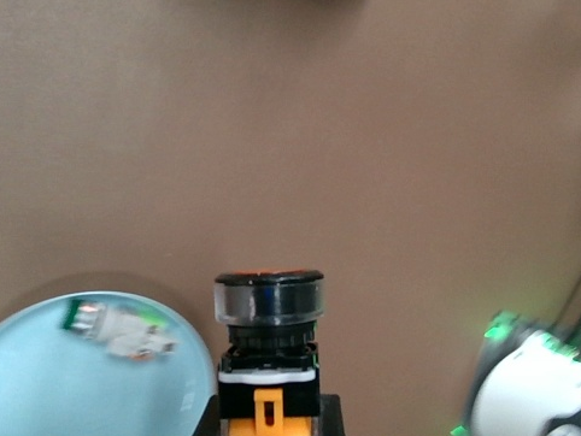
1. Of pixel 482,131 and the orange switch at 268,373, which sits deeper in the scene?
pixel 482,131
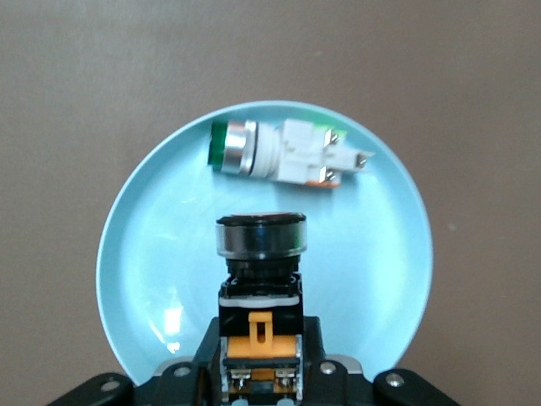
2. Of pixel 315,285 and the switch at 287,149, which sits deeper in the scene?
pixel 315,285
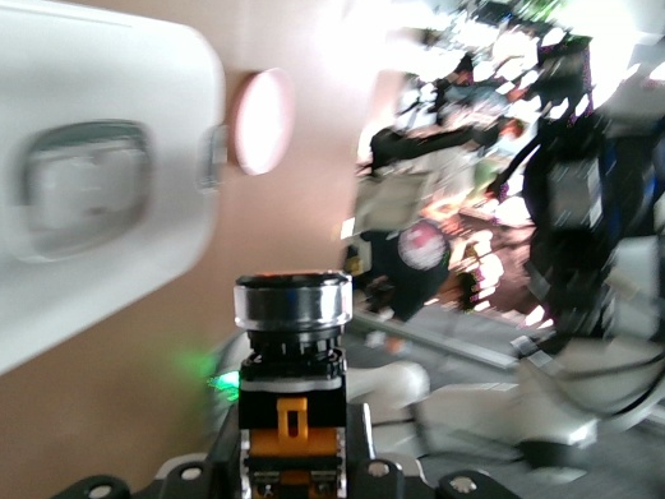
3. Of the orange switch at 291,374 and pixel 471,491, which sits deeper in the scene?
orange switch at 291,374
